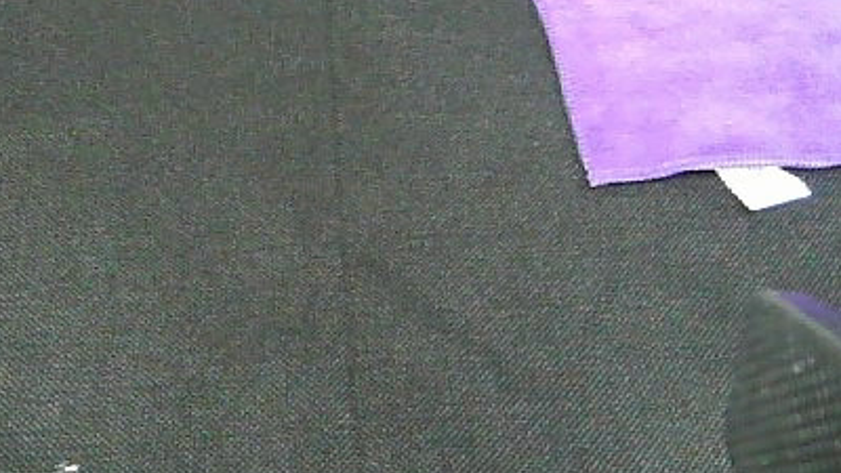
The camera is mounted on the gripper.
What is the lateral distance, with direction, from the gripper tips to the tag at 760,186 (inches)?
right by 7.3 inches
How far forward until the jaws are level with the tag at 760,186 (inches)?
11.3 inches
